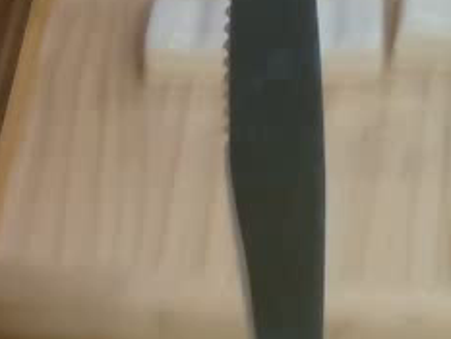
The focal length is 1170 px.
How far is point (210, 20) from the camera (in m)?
0.538
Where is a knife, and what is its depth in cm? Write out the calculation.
Position in the image: (277, 167)
Endpoints: (229, 143), (322, 143)
Span in the image = 322 - 229 = 93 px
Real span ≈ 1.3 cm
Depth = focal length · real span / span in the image = 1170 · 1.3 / 93 = 16.4 cm
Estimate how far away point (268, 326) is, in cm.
17.6
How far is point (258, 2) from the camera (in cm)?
16.9
